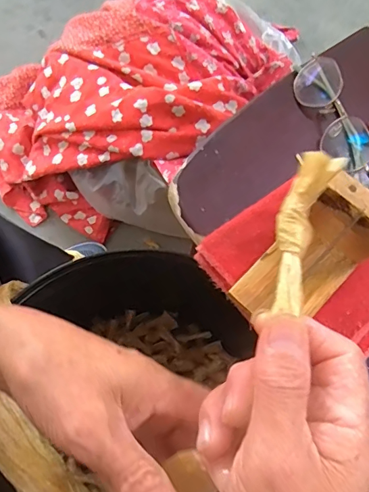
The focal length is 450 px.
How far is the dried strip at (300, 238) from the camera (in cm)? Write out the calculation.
Opposite edges: (322, 151), (272, 312)
Real size ≈ 8.5 cm
Size in the image = √((322 - 272)² + (312 - 151)²) = 169 px
Distance = focal length · real size / size in the image = 450 · 8.5 / 169 = 22.6 cm
